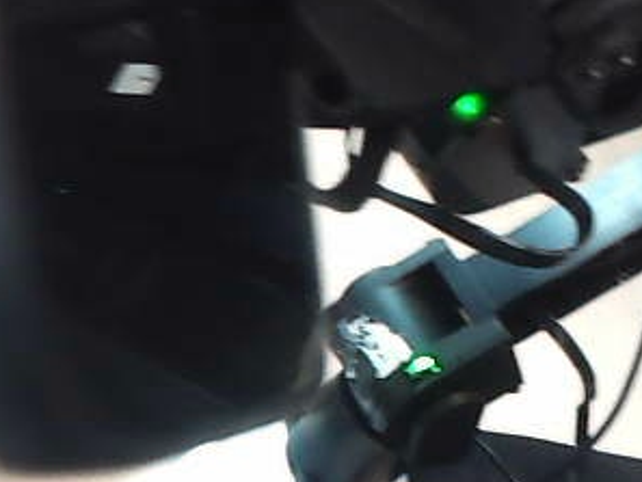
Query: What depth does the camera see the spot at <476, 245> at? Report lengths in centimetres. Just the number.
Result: 33
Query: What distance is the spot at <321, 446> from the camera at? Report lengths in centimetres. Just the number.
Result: 50
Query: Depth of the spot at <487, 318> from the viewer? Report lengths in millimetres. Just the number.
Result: 441
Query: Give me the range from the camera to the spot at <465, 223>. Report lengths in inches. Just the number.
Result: 13
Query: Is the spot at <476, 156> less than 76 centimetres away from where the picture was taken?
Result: Yep.
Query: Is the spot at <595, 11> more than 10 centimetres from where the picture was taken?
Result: Yep.
